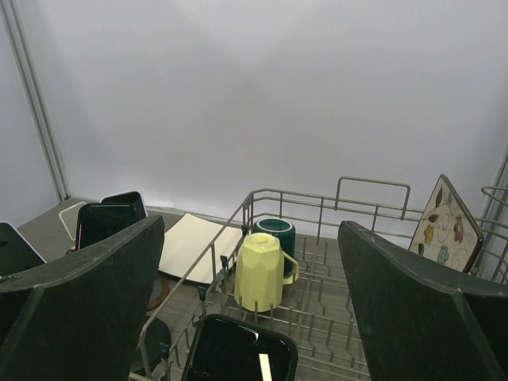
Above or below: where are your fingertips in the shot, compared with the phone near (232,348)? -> Above
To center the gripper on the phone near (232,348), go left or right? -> Left
